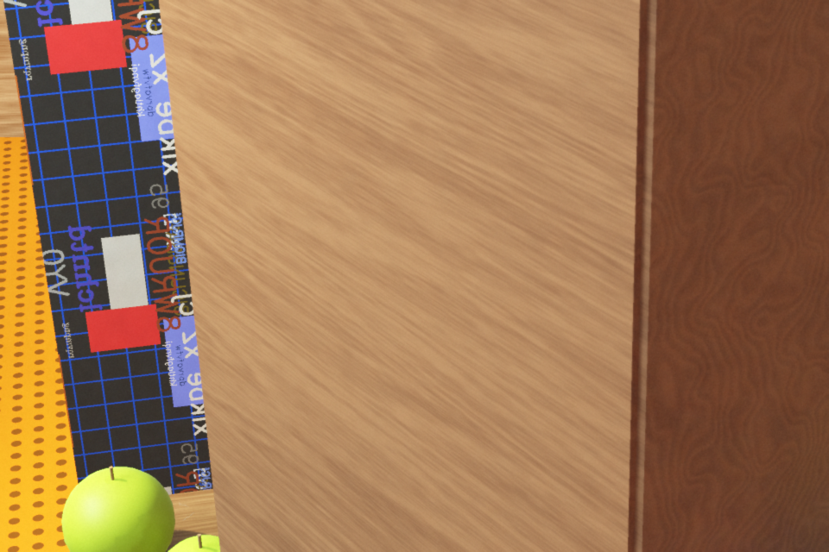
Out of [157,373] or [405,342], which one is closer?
[405,342]

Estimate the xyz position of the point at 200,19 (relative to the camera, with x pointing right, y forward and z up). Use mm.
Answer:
(-110, 936, 132)

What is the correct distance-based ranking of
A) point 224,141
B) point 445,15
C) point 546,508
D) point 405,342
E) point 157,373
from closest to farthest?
point 445,15, point 546,508, point 405,342, point 224,141, point 157,373

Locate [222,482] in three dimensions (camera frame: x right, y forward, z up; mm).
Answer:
(-117, 1107, -126)

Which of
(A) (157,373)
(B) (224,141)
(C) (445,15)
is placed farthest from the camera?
(A) (157,373)

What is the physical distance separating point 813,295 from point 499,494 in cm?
17.3

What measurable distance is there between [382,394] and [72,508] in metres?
0.423

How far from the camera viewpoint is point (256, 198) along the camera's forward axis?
0.947 meters

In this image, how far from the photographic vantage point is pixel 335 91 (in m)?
0.843

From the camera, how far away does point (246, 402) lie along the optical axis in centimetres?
103.9

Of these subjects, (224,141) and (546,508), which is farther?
(224,141)

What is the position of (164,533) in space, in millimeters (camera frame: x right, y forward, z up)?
(-172, 1252, -177)

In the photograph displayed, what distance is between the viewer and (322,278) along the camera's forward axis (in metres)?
0.912

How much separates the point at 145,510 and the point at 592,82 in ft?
2.151

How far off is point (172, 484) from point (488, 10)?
1.007 m

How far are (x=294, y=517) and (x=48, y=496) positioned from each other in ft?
5.339

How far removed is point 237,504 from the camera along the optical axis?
1099mm

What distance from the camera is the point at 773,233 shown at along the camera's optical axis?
2.388ft

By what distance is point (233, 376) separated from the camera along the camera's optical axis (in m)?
1.043

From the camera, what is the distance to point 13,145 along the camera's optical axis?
3.663 metres

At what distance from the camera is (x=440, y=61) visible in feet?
2.498

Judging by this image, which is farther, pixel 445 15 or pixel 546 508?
pixel 546 508

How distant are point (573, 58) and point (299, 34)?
20.7cm
